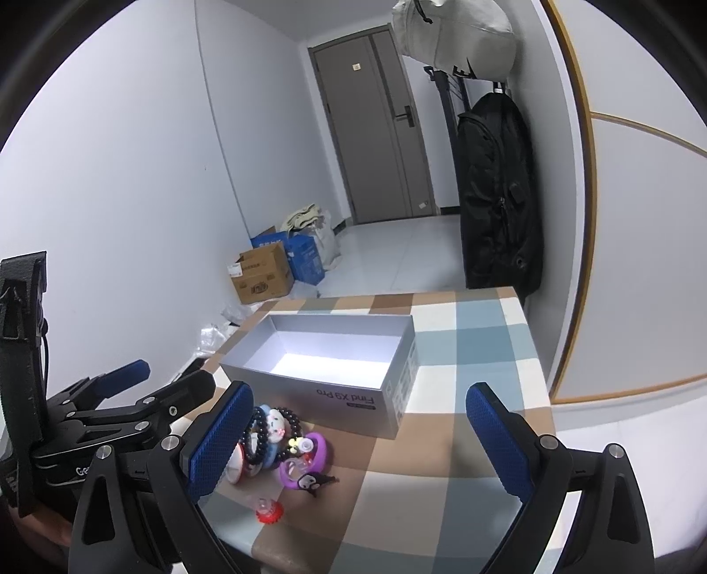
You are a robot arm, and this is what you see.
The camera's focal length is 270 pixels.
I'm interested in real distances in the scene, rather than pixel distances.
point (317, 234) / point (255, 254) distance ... 0.4 m
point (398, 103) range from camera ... 1.9 m
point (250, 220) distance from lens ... 1.4 m
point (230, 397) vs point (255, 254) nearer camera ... point (230, 397)
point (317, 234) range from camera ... 1.6 m
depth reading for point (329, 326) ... 0.3 m
